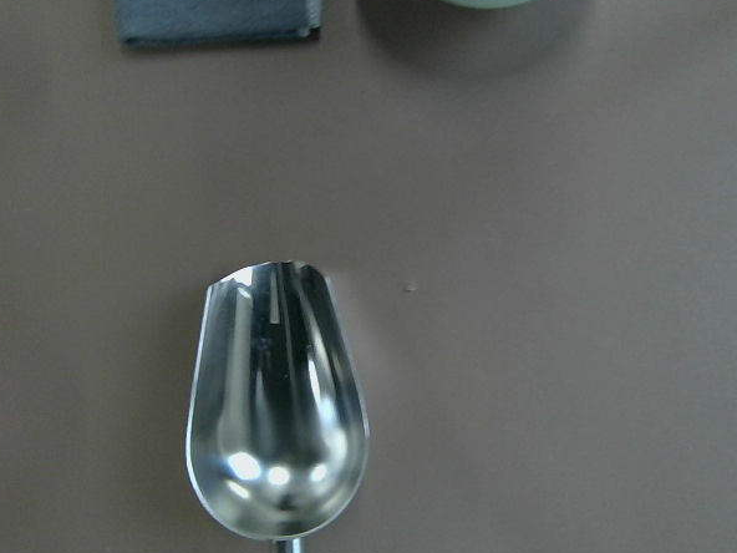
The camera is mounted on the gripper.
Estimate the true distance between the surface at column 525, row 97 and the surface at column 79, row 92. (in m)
0.269m
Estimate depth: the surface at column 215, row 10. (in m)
0.336m
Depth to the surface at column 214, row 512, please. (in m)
0.312m
